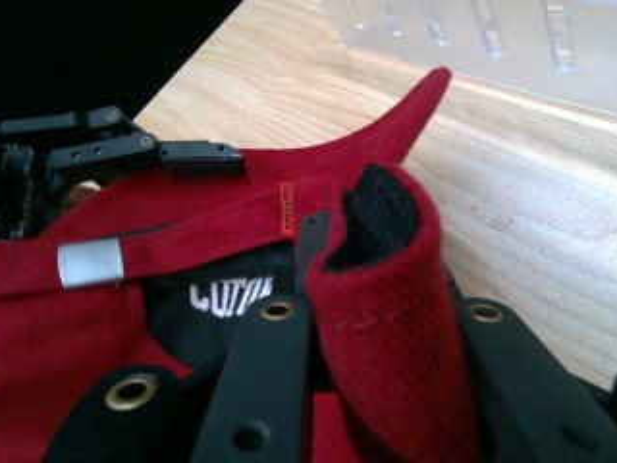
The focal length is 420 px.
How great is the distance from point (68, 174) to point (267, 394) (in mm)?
199

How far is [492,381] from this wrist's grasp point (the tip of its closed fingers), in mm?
56

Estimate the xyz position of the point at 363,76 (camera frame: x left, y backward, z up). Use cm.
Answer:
(-4.2, -31.7, 11.9)

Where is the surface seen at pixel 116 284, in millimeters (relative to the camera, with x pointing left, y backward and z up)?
(81, -176, -22)

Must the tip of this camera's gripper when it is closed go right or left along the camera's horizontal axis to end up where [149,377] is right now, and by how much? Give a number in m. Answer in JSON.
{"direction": "left", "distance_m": 0.036}

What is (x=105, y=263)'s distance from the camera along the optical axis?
0.172 metres

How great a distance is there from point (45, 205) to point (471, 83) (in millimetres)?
255

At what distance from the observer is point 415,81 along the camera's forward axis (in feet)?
0.936

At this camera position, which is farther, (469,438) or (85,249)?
(85,249)

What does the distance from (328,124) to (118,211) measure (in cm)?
16.6

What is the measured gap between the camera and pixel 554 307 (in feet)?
0.578

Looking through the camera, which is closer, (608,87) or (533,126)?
(608,87)

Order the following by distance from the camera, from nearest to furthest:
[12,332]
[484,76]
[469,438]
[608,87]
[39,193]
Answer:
[469,438]
[12,332]
[608,87]
[39,193]
[484,76]

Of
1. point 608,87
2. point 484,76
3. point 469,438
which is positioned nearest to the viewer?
point 469,438

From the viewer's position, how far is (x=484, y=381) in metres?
0.061

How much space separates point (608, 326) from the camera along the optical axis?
6.42 inches

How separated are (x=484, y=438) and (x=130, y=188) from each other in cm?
20.1

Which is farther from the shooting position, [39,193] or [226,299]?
[39,193]

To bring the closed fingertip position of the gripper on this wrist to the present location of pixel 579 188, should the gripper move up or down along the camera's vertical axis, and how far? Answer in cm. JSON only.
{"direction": "up", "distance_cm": 2.4}

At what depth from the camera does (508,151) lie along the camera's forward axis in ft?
0.733

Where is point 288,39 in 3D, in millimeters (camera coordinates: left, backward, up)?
(19, -403, 186)

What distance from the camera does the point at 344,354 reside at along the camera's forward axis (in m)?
0.064

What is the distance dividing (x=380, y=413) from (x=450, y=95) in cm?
24.6

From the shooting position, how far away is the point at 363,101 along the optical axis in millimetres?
305

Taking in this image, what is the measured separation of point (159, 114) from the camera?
0.472m

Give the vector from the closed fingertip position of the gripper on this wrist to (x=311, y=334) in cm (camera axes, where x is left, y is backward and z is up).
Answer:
(1.1, 3.8, -1.4)
